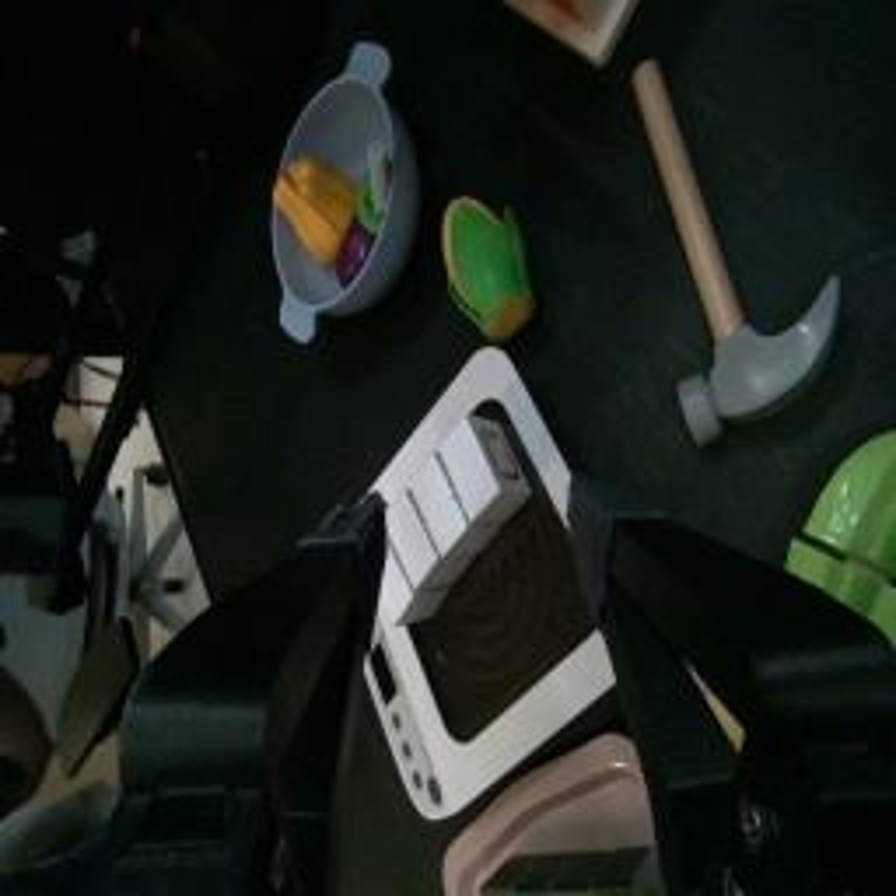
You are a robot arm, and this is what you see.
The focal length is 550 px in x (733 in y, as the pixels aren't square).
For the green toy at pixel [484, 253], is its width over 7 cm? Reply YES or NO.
NO
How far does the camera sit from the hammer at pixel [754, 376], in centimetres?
I'd say 24 cm.
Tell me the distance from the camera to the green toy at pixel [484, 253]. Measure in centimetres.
31 cm or so.
